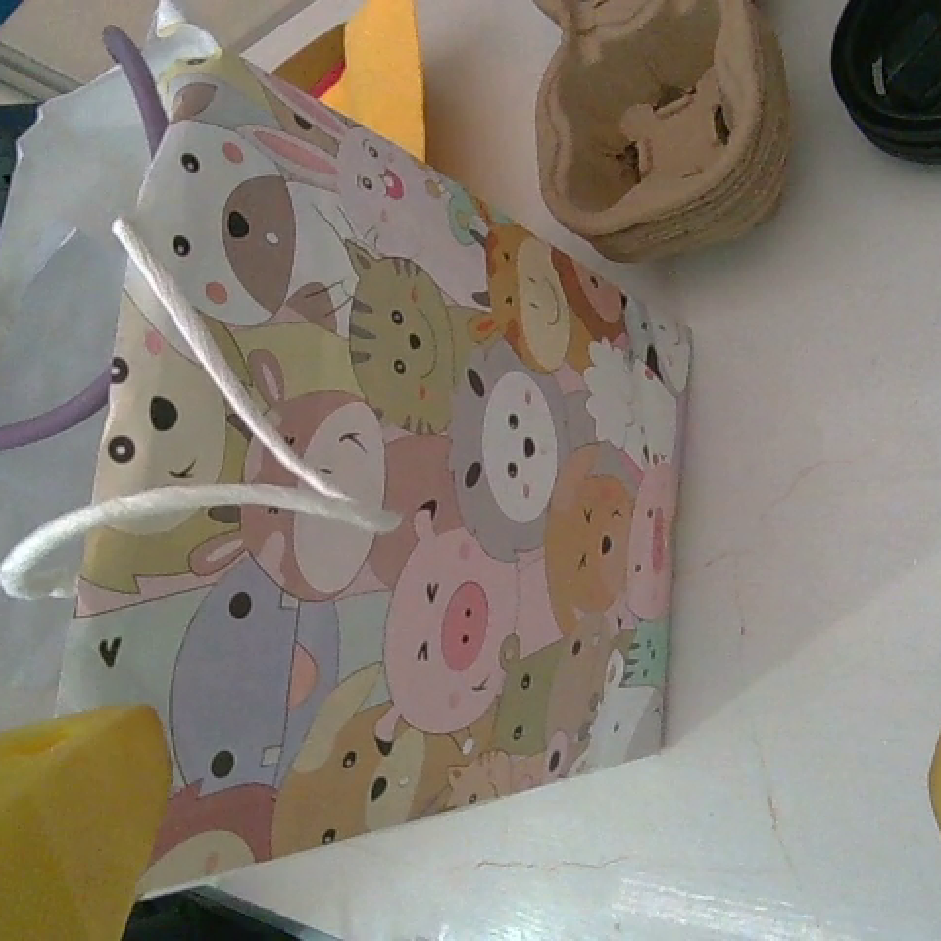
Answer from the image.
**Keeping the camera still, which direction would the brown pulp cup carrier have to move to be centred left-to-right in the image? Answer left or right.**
left

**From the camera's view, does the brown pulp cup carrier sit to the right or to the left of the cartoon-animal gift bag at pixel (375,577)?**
right

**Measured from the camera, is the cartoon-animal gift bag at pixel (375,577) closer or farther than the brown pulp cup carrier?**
closer

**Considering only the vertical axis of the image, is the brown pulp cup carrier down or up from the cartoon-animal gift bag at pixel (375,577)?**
up

